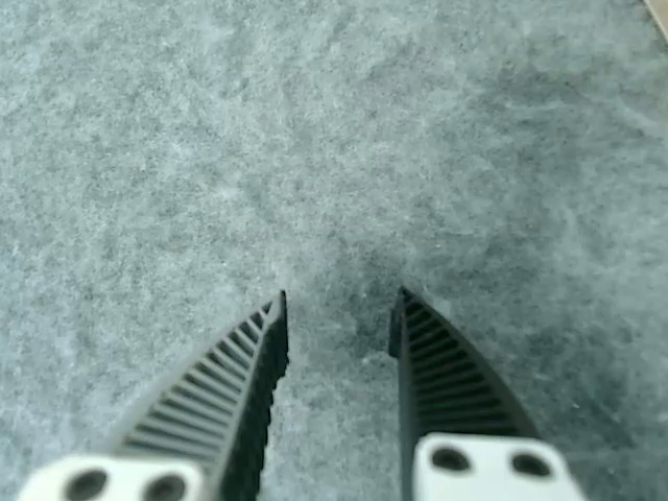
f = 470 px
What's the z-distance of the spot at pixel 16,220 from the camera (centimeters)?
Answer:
18.1 cm
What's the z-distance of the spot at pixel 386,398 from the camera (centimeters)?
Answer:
13.8 cm
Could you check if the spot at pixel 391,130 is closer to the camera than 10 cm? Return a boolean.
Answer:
false
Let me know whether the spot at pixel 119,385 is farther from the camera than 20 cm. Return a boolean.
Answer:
false
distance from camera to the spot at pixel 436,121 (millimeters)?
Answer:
151 mm
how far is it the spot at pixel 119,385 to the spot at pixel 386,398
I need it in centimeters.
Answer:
9.0 cm
